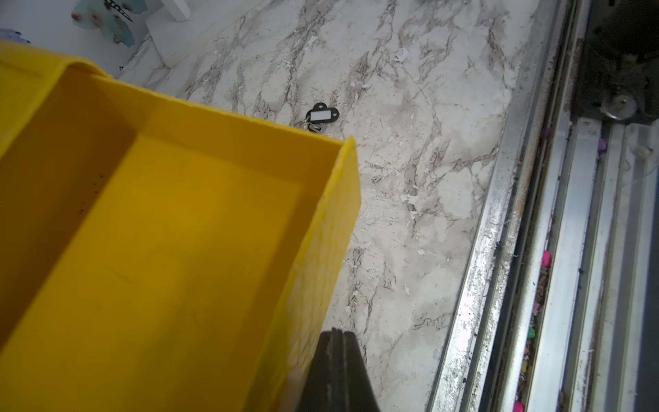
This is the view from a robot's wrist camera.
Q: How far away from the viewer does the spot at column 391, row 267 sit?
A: About 26.0 centimeters
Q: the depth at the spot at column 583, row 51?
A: About 28.0 centimeters
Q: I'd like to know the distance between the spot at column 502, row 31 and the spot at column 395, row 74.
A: About 15.2 centimeters
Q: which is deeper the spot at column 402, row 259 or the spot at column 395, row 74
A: The spot at column 395, row 74
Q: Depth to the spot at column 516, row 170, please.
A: About 26.4 centimeters
